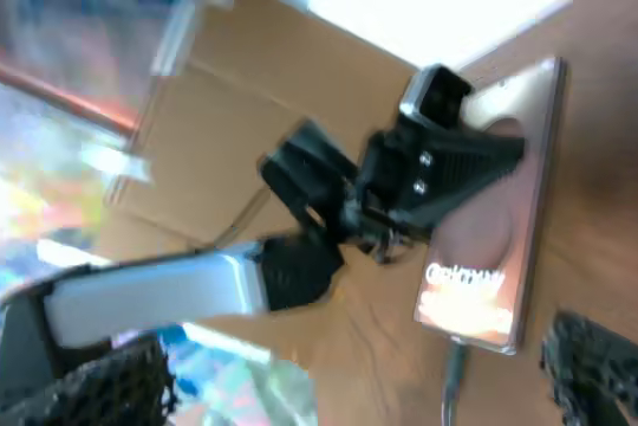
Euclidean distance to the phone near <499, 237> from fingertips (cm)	13.4
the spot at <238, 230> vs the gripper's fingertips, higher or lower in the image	higher
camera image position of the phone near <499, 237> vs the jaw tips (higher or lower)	higher
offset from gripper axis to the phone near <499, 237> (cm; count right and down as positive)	[8.1, 2.4]
